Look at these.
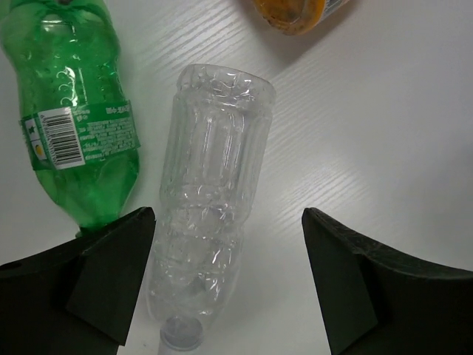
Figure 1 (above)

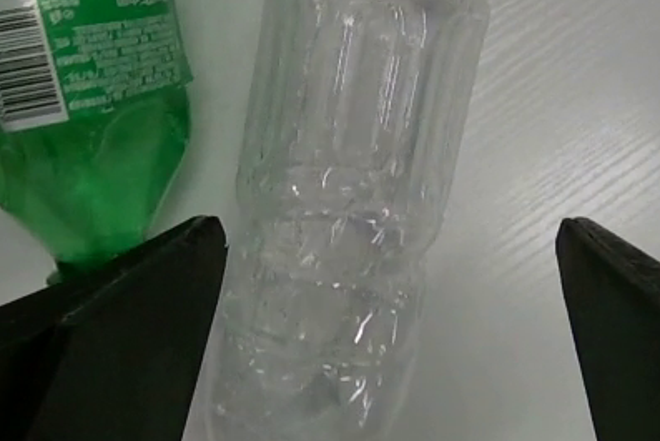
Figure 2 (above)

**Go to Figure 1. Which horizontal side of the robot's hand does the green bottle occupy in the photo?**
left

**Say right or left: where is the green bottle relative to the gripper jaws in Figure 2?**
left

